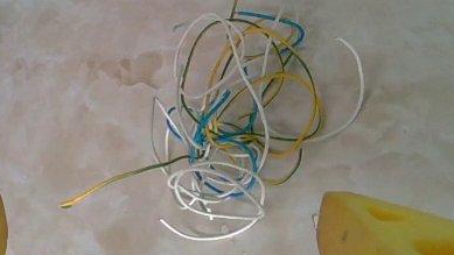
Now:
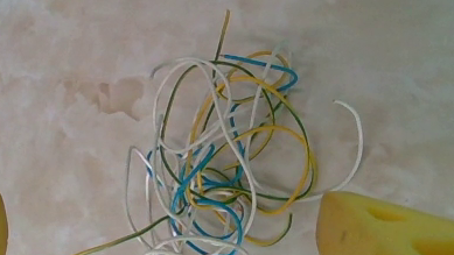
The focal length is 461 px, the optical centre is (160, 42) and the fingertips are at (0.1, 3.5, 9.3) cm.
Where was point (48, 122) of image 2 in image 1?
[71, 99]
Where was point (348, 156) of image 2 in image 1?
[351, 99]
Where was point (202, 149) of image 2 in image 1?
[219, 95]
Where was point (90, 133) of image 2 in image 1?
[111, 104]
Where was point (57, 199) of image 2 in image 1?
[80, 166]
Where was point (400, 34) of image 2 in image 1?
out of view
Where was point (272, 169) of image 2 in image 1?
[282, 118]
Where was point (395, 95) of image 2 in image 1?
[392, 43]
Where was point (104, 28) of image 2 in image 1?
[125, 12]
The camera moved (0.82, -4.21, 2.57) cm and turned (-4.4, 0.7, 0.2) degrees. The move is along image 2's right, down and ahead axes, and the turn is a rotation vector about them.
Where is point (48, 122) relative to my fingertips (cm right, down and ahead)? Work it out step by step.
In image 1: (71, 99)
Lens distortion: small
Without the rotation = (71, 99) rotated by (4.4, -0.7, -0.2) degrees = (66, 64)
Parallax in y = 64 - 122 = -58 px
Pixels from centre = 64 - 42 = 22 px
Depth = (focal length * move down - pixels from centre * move ahead) / parallax = (461 * (-4.21) - 22 * 2.57) / (-58) = (-1940.81 - 56.54) / (-58) = -1997.35 / (-58) = 34.4 cm
Right of the camera = (x - centre x) * depth / focal length = (48 - 160) * 34.4 / 461 = -8.4 cm
Down from the camera = (y - centre y) * depth / focal length = (122 - 42) * 34.4 / 461 = 6.0 cm
From the fingertips = (right, down, depth) - fingertips = (-8.4, 6.0, 34.4) - (0.1, 3.5, 9.3) = (-8.5, 2.5, 25.1) cm
Would the fingertips close on that exact spot? no
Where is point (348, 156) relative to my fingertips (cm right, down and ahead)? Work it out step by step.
In image 1: (351, 99)
Lens distortion: small
Without the rotation = (351, 99) rotated by (4.4, -0.7, -0.2) degrees = (343, 62)
Parallax in y = 62 - 156 = -94 px
Pixels from centre = 62 - 42 = 20 px
Depth = (focal length * move down - pixels from centre * move ahead) / parallax = (461 * (-4.21) - 20 * 2.57) / (-94) = (-1940.81 - 51.4) / (-94) = -1992.21 / (-94) = 21.2 cm
Right of the camera = (x - centre x) * depth / focal length = (348 - 160) * 21.2 / 461 = 8.6 cm
Down from the camera = (y - centre y) * depth / focal length = (156 - 42) * 21.2 / 461 = 5.2 cm
From the fingertips = (right, down, depth) - fingertips = (8.6, 5.2, 21.2) - (0.1, 3.5, 9.3) = (8.5, 1.7, 11.9) cm
Would the fingertips close on that exact spot? no
